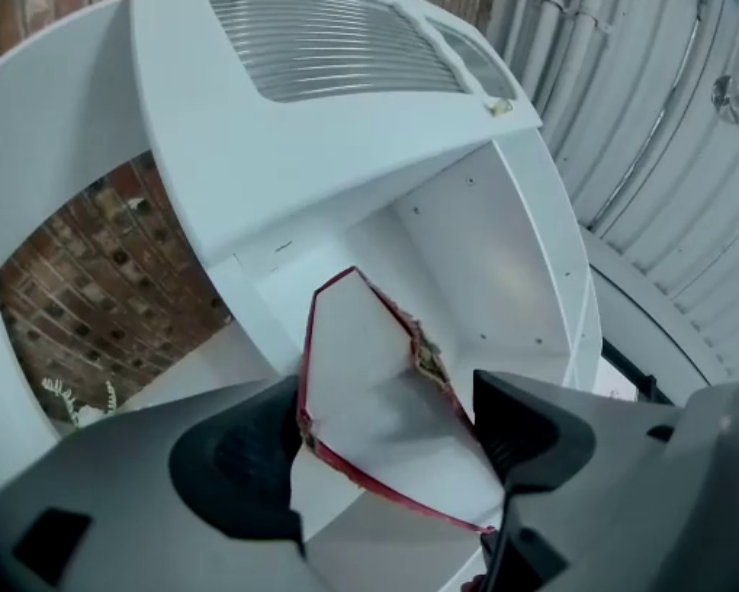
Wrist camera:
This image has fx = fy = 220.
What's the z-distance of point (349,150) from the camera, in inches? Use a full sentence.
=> Point (349,150) appears at a camera distance of 4.2 inches.
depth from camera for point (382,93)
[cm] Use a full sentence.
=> Point (382,93) lies at roughly 11.9 centimeters from the camera.
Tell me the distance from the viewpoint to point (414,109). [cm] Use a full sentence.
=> From where the picture was taken, point (414,109) is about 13.2 centimeters away.
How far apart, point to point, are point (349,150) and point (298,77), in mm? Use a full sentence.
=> The 3D distance between point (349,150) and point (298,77) comes to 67 millimeters.
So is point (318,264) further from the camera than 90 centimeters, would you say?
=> no
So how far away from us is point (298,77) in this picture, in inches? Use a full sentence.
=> From where the picture was taken, point (298,77) is about 3.8 inches away.
